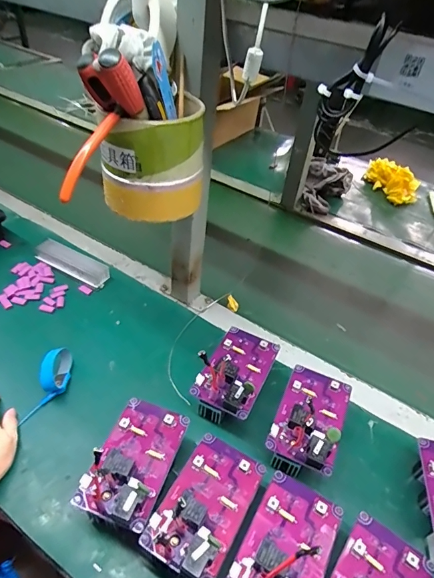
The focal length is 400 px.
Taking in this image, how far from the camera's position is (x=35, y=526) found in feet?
1.461

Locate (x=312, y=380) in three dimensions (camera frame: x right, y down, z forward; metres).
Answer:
(0.137, 0.130, 0.564)

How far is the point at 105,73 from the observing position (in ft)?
1.183

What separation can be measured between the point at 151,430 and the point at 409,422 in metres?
0.381

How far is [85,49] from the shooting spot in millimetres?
395

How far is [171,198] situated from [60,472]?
36.8cm

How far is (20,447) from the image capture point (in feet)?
1.656

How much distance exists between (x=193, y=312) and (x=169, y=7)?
0.446 metres

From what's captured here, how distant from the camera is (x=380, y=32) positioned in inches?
12.22

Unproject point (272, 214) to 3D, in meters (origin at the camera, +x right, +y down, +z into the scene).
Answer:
(0.142, -0.192, 1.019)

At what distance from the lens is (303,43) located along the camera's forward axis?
0.442 meters

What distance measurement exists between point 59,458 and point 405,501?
1.465 feet

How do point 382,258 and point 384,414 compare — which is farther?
point 382,258

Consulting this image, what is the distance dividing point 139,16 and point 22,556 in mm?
1208

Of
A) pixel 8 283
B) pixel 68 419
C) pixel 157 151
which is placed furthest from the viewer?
pixel 8 283

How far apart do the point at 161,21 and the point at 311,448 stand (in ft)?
1.713

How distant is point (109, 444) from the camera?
0.470 m

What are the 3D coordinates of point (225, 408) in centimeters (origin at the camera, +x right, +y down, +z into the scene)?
(1.1, 15.7, 51.9)

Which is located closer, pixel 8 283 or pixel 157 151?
pixel 157 151

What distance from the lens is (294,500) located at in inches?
17.50

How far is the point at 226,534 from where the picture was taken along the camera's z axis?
0.415m

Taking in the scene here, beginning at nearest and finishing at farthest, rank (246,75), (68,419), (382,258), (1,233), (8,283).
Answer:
1. (246,75)
2. (68,419)
3. (8,283)
4. (1,233)
5. (382,258)
